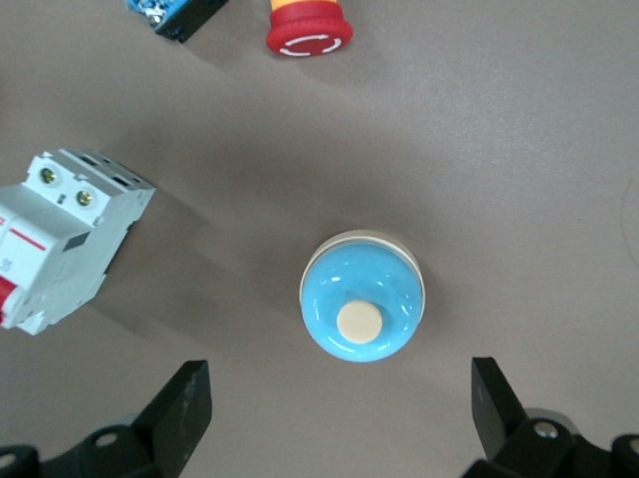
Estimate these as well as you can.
Treating the picture as a map oriented with south at the top, which is further south: the white circuit breaker at column 67, row 219 or the red-capped push button at column 306, row 28?
=> The red-capped push button.
The white circuit breaker at column 67, row 219 would fall on which page of a book spread, left or right, if the image is printed mirrored?
=> Right.
Which side edge of the image is the white circuit breaker at column 67, row 219 close to, right or left?
=> Left.
